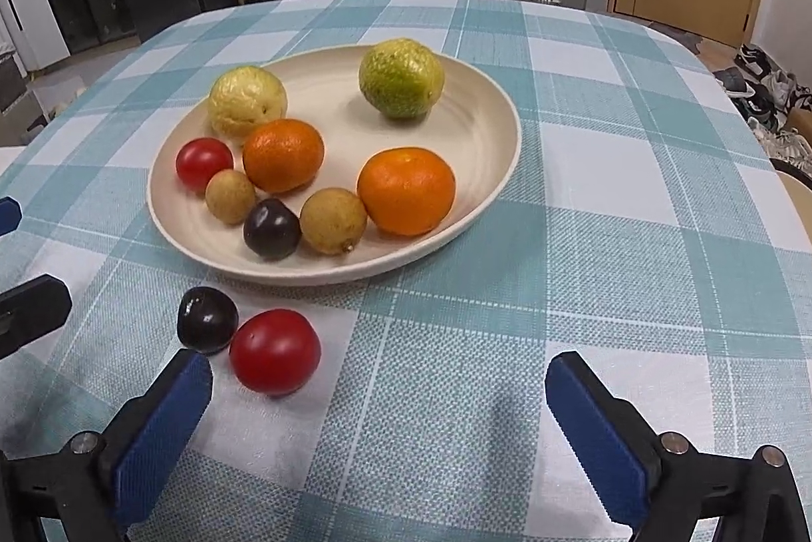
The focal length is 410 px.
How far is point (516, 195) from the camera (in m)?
0.196
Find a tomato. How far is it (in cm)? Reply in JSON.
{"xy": [275, 351], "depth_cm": 12.6}
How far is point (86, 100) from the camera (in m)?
0.362
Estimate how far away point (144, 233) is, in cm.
20.4
